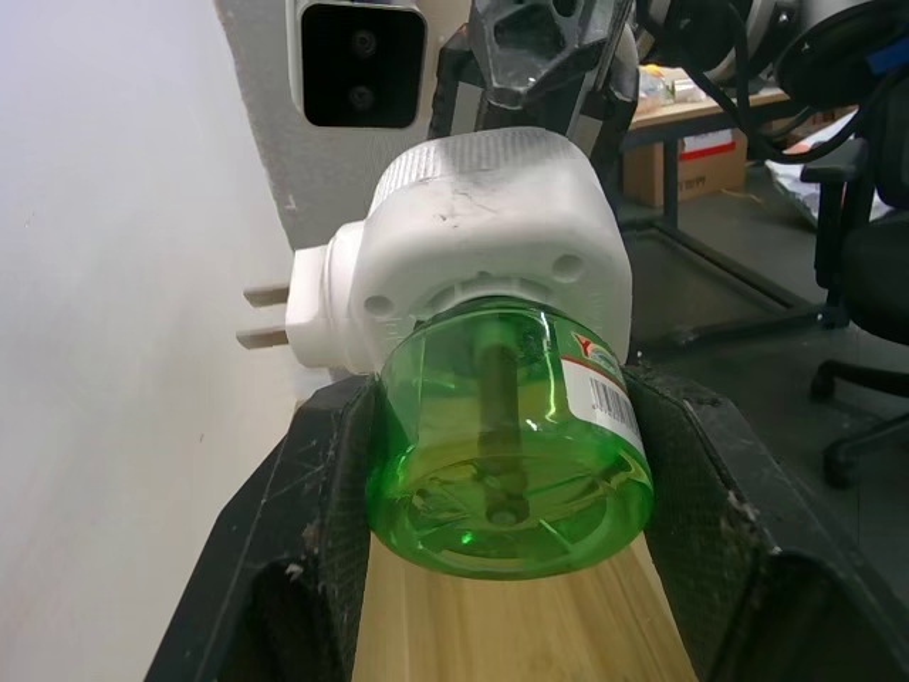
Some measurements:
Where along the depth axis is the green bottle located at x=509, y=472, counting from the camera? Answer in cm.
7.6
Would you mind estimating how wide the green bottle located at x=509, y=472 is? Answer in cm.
3.8
